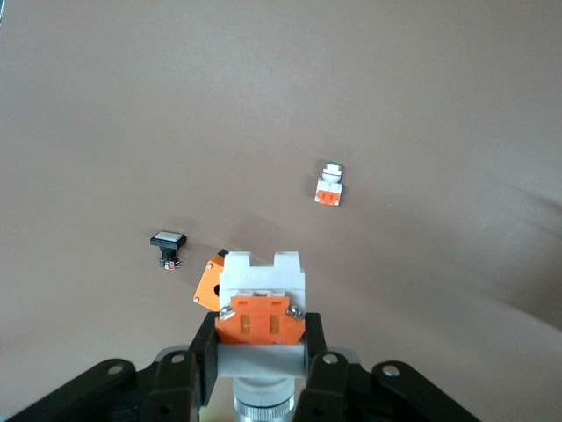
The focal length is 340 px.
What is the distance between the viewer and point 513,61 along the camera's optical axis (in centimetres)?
47.1

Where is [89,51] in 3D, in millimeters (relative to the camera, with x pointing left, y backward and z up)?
(317, -549, 266)

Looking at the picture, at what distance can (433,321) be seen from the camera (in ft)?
1.851

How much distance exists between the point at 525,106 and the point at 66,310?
33.95 inches

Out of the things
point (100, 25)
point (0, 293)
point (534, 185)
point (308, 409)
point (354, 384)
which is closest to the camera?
point (308, 409)

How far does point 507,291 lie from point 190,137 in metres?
0.567

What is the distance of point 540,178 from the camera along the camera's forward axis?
1.631ft

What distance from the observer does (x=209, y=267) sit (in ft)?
1.740

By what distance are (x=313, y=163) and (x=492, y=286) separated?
1.136 ft

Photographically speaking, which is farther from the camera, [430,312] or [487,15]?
[430,312]

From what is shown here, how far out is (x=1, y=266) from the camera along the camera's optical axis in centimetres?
66.0

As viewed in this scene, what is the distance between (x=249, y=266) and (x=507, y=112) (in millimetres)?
505

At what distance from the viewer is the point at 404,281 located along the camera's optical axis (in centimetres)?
55.7

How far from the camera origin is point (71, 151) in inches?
23.22

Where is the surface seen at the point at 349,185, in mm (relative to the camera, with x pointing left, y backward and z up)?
(-104, -537, 47)

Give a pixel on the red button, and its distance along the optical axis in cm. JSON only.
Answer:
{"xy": [261, 300], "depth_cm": 13.9}

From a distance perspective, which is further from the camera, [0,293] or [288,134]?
[0,293]

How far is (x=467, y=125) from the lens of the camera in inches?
19.52
